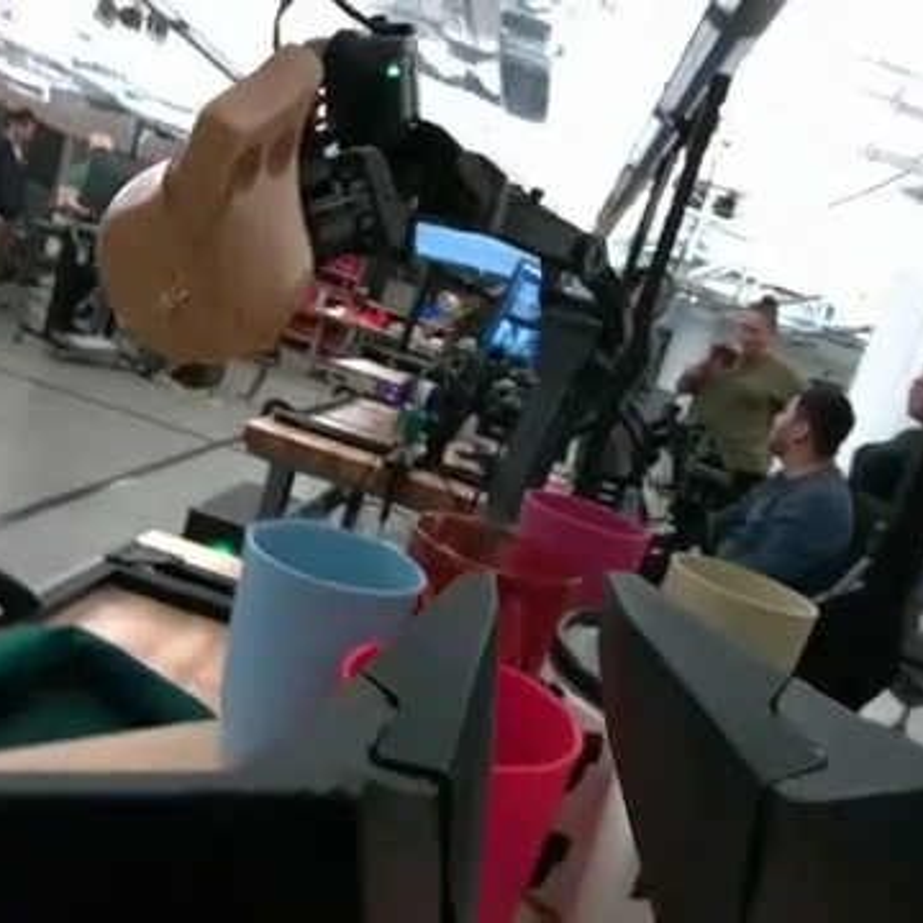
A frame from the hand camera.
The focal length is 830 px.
> Which direction word would guide someone correctly about where the blue cup @ (306, 619) is relative to the red cup @ (567, 524), left or right?
left
> Dragging the blue cup @ (306, 619) to the right in the image: toward the centre or away from the centre?
toward the centre
